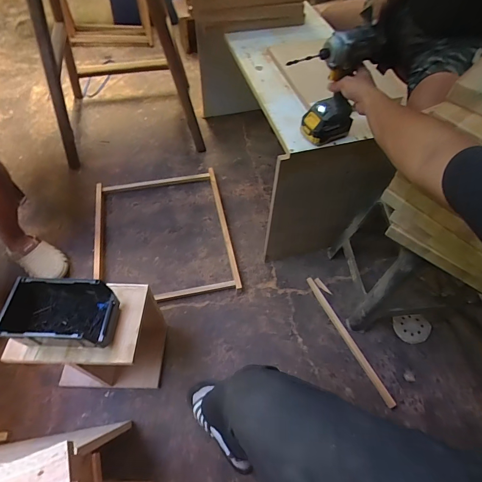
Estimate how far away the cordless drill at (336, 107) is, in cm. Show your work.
Opposite edges: (334, 32), (334, 141)
Actual size ≈ 24.5 cm
Size in the image = 141 - 32 = 109 px
Focal length ≈ 320 px
Distance = focal length * actual size / size in the image = 320 * 24.5 / 109 = 71.9 cm
